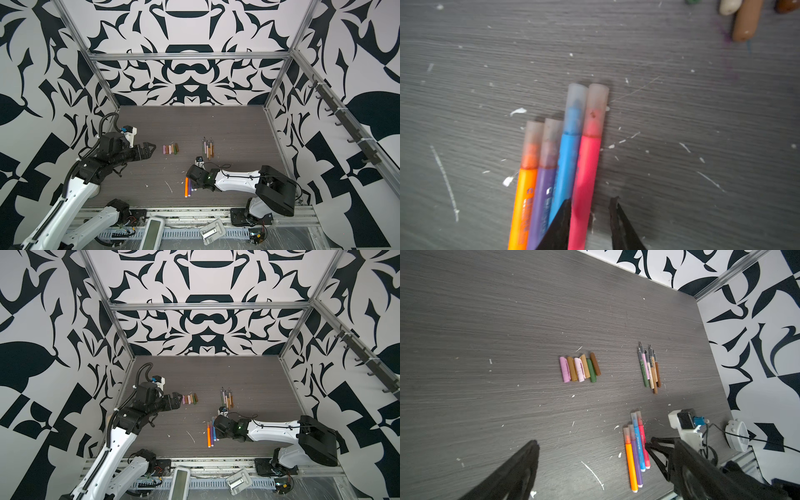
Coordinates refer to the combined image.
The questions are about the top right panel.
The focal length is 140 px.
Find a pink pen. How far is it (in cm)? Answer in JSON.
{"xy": [586, 173], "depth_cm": 10.2}
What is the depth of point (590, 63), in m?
0.113
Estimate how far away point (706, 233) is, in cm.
9.8
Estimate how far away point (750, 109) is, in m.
0.092
